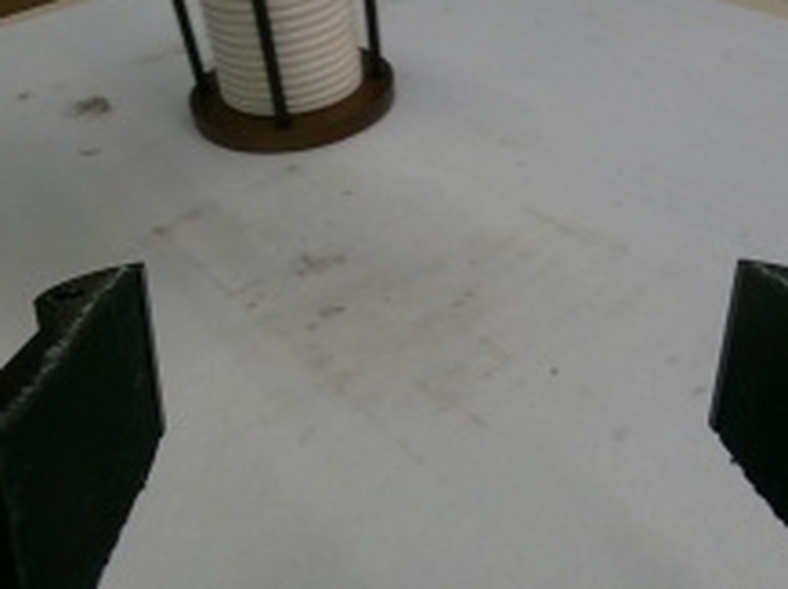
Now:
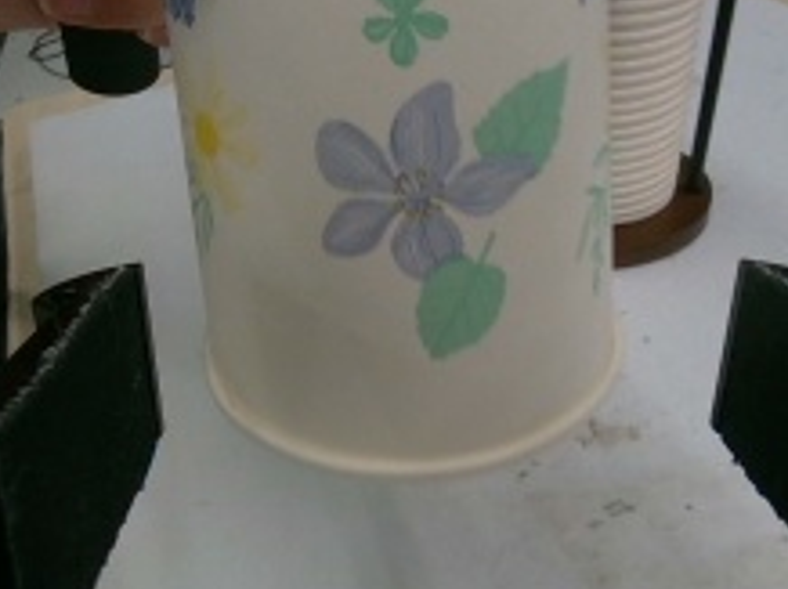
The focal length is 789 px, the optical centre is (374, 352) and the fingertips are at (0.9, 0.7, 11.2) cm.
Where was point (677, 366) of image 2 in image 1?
[377, 205]
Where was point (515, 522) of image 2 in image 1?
[247, 340]
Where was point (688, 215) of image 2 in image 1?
[375, 94]
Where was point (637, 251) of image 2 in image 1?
[330, 129]
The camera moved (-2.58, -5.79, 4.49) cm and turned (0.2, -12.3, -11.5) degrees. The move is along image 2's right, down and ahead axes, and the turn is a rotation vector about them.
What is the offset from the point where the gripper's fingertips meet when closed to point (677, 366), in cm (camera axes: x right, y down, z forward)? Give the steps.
In image 1: (377, 205)
Lens distortion: small
With the camera's turn undone = (377, 205) rotated by (-0.2, 12.3, 11.5) degrees = (578, 225)
Parallax in y = 225 - 366 = -141 px
Pixels from centre = 225 - 352 = -127 px
Depth = (focal length · move down - pixels from centre · move ahead) / parallax = (789 · (-5.79) - (-127) · 4.49) / (-141) = (-4568.31 - (-570.23)) / (-141) = -3998.08 / (-141) = 28.4 cm
Right of the camera = (x - centre x) · depth / focal length = (677 - 374) · 28.4 / 789 = 10.9 cm
Down from the camera = (y - centre y) · depth / focal length = (366 - 352) · 28.4 / 789 = 0.5 cm
From the fingertips = (right, down, depth) - fingertips = (10.9, 0.5, 28.4) - (0.9, 0.7, 11.2) = (10.0, -0.2, 17.2) cm
Would the fingertips close on that exact spot? no
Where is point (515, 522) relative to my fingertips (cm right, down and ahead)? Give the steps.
In image 1: (247, 340)
Lens distortion: small
With the camera's turn undone = (247, 340) rotated by (-0.2, 12.3, 11.5) degrees = (421, 335)
Parallax in y = 335 - 522 = -187 px
Pixels from centre = 335 - 352 = -17 px
Depth = (focal length · move down - pixels from centre · move ahead) / parallax = (789 · (-5.79) - (-17) · 4.49) / (-187) = (-4568.31 - (-76.33)) / (-187) = -4491.98 / (-187) = 24.0 cm
Right of the camera = (x - centre x) · depth / focal length = (515 - 374) · 24.0 / 789 = 4.3 cm
Down from the camera = (y - centre y) · depth / focal length = (522 - 352) · 24.0 / 789 = 5.2 cm
From the fingertips = (right, down, depth) - fingertips = (4.3, 5.2, 24.0) - (0.9, 0.7, 11.2) = (3.4, 4.5, 12.8) cm
Would the fingertips close on that exact spot? no
